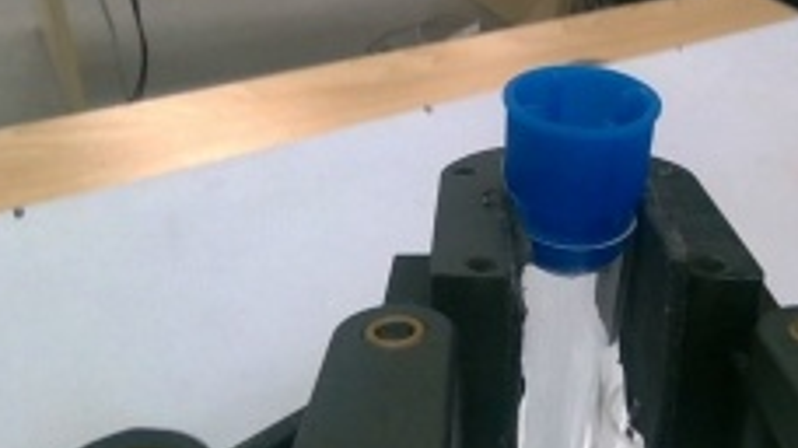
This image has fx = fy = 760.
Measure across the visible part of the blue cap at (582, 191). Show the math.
Real size ≈ 2.9 cm
Edges: (582, 64), (582, 271)
Apparent size = 271 − 64 = 207 px
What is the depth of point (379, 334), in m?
0.07
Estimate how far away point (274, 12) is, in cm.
204.4
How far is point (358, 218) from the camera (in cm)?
33.4
